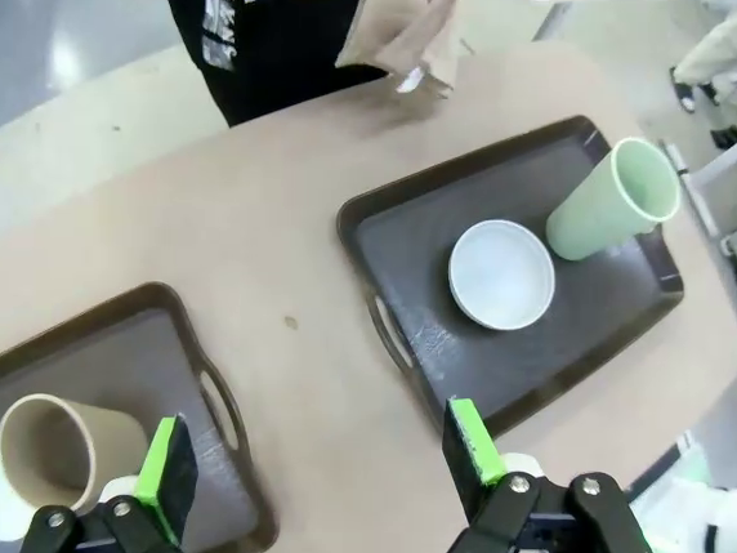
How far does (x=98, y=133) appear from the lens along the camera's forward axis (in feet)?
4.66

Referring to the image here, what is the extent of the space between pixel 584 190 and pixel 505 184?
0.401ft

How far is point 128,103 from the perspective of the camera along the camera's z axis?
147.0 centimetres

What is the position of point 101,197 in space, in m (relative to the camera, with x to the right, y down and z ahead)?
(-0.309, -0.091, 0.476)

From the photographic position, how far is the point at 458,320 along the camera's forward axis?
0.49m

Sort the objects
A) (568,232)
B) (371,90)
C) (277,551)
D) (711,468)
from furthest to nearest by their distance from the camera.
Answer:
1. (711,468)
2. (371,90)
3. (568,232)
4. (277,551)

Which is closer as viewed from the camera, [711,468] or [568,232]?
[568,232]

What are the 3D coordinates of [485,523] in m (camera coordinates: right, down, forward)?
(0.024, 0.049, 0.082)

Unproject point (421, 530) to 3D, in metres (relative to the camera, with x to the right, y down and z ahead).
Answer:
(0.056, 0.260, 0.431)

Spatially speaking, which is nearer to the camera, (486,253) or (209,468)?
(209,468)

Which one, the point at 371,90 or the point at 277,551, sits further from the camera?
the point at 371,90

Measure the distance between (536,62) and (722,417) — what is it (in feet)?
5.69

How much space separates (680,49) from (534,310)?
2.64m

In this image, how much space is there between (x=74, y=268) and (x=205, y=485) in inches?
10.85

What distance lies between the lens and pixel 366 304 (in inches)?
19.14

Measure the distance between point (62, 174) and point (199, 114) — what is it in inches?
21.14

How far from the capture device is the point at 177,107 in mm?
1489

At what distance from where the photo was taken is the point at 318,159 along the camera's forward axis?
1.719ft

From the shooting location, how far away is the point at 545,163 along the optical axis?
0.56m

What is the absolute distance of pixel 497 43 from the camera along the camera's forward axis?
5.788 ft

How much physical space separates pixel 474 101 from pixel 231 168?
1.063ft

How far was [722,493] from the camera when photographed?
1.632 ft

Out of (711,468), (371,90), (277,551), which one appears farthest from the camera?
(711,468)
